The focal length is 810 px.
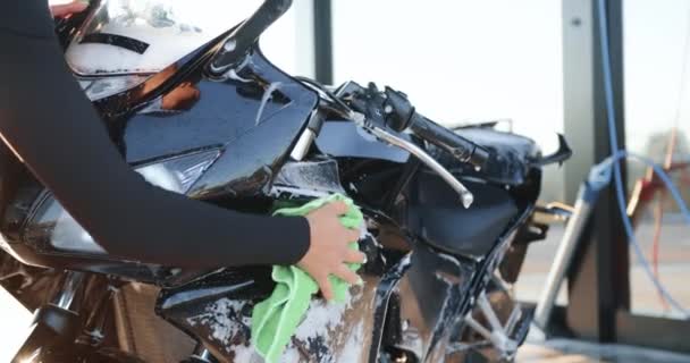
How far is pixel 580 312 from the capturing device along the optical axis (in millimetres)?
3248

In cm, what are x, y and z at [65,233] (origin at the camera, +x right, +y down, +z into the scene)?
(-26, 5, 76)

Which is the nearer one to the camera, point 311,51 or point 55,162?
point 55,162

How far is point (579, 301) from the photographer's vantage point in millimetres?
3260

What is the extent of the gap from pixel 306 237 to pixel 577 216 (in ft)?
8.22

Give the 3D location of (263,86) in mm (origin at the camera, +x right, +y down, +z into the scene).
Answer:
(-88, -102, 874)

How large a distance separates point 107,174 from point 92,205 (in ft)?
0.10

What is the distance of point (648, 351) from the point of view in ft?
9.86

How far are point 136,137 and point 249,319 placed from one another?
0.22m

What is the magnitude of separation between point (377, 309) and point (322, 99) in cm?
29

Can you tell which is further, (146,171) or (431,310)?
(431,310)

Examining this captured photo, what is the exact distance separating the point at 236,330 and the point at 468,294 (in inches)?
28.6

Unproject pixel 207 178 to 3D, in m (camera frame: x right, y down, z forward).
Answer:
(-0.13, 0.00, 0.78)

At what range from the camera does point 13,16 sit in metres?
0.64

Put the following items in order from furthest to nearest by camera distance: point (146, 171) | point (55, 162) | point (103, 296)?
point (103, 296) > point (146, 171) > point (55, 162)

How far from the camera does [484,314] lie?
1.65m

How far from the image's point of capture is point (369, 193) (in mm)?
1110

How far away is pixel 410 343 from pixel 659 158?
2157 millimetres

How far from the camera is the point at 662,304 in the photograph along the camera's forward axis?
3.07 m

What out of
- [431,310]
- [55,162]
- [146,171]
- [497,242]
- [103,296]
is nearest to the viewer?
[55,162]

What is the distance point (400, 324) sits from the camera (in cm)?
124

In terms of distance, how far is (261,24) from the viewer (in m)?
0.84

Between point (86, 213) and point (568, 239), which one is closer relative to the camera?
point (86, 213)
